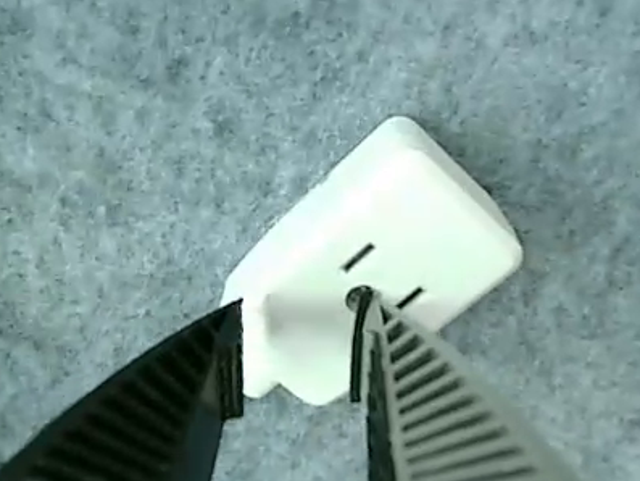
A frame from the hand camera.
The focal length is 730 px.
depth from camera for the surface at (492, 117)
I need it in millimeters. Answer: 138
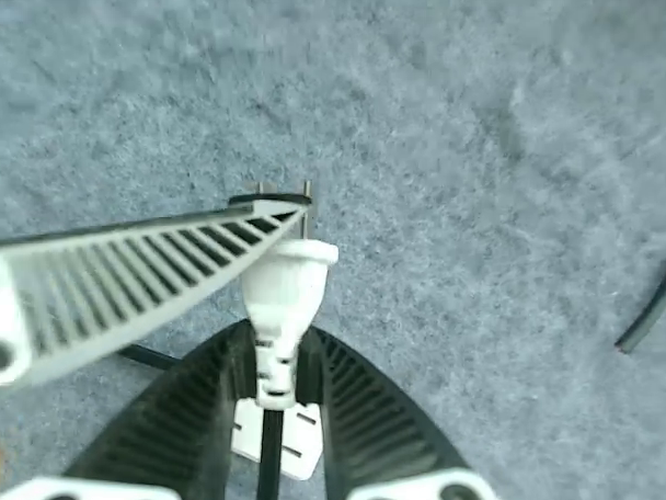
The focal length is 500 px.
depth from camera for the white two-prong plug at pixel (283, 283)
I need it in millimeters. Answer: 117
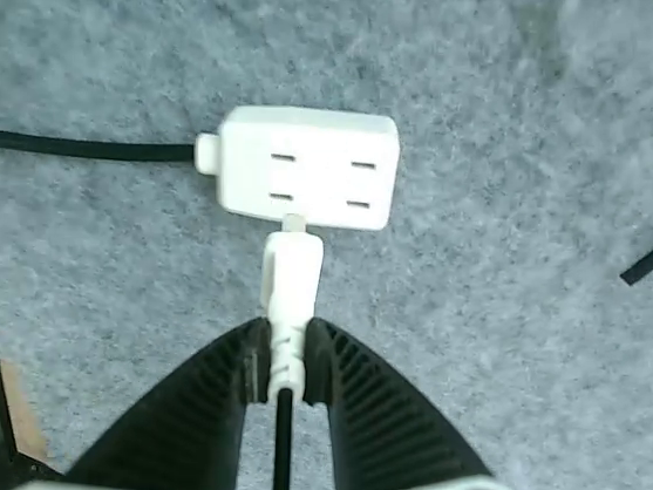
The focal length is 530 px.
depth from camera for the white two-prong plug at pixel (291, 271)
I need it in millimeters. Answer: 133
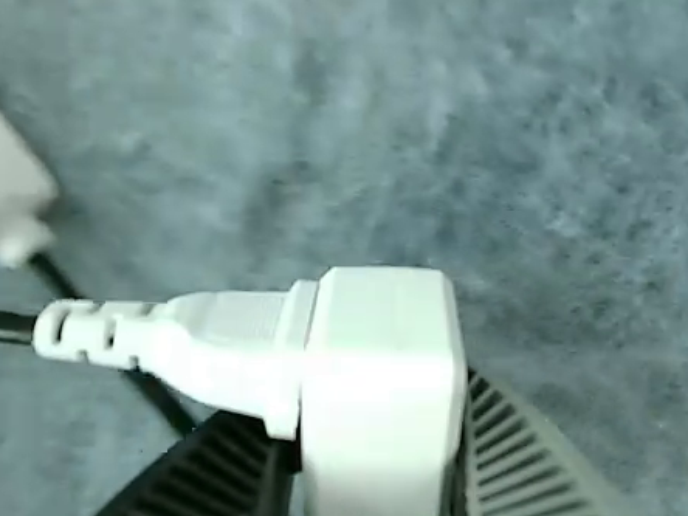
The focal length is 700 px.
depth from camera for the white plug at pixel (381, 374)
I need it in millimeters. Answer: 95
